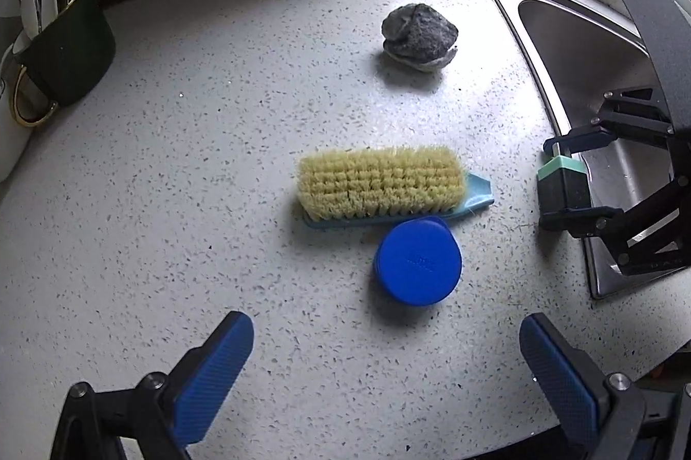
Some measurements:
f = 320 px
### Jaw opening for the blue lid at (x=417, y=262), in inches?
The blue lid at (x=417, y=262): about 1.7 inches.

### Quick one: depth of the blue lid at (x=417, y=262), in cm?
The blue lid at (x=417, y=262) sits about 15.9 centimetres away.

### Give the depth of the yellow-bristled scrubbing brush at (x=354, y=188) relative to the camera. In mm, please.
158 millimetres from the camera.

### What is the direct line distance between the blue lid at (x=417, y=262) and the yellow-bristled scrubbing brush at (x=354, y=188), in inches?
I'd say 1.9 inches.

